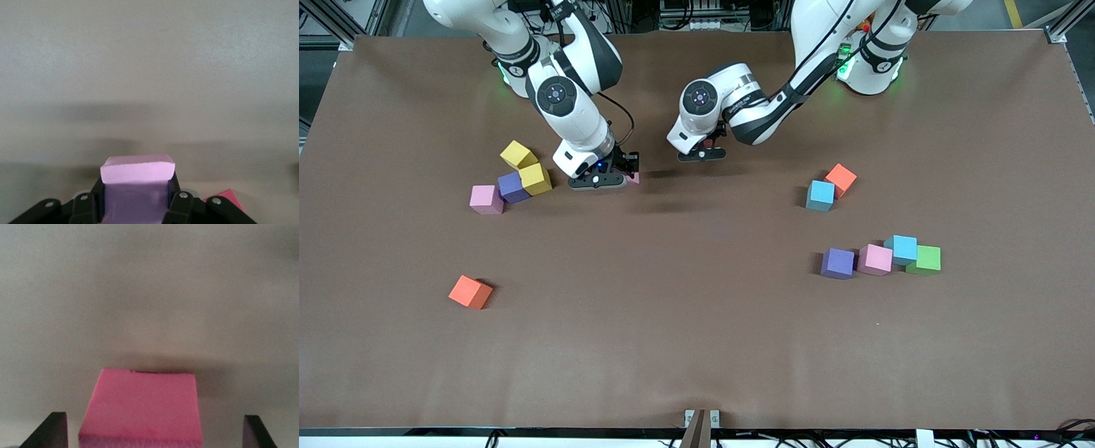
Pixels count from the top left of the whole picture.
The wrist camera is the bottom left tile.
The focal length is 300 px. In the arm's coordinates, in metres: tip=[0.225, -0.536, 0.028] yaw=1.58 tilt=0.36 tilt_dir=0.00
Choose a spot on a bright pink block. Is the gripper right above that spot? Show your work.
Bright pink block: pixel (141, 398)
Spot straight below the gripper: (155, 430)
Error right in the image ≈ -0.008 m
Error up in the image ≈ 0.014 m
Image right, in the arm's axes = (cos(yaw), sin(yaw)) = (cos(1.58), sin(1.58)) = (-0.009, 1.000)
Image up, in the arm's axes = (-sin(yaw), cos(yaw)) = (-1.000, -0.009)
Move = error right * image right + error up * image up = -0.008 * (-0.009, 1.000) + 0.014 * (-1.000, -0.009) = (-0.014, -0.008) m
New position = tip + move = (0.225, -0.536) + (-0.014, -0.008) = (0.211, -0.544) m
Distance to move = sqrt((-0.014)^2 + (-0.008)^2) = 0.016 m
Lined up (within 0.02 m)? 0.016 < 0.02, so yes
